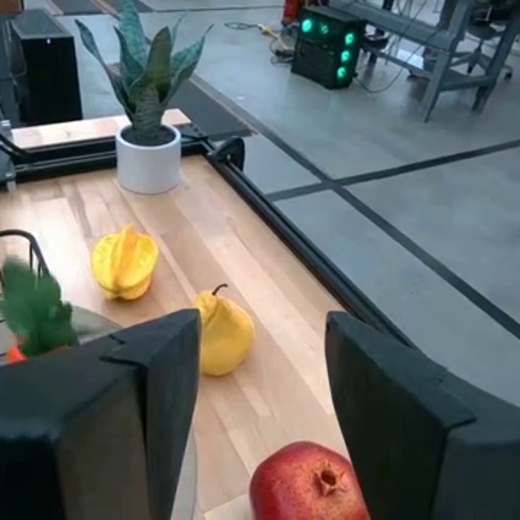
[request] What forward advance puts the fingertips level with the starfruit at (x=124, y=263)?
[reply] Roughly 36.7 centimeters
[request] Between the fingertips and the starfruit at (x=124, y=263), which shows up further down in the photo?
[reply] The fingertips
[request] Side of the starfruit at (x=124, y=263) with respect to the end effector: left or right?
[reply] Left
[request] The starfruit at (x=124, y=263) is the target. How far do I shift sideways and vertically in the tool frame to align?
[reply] Left 10.7 centimeters, down 12.7 centimeters
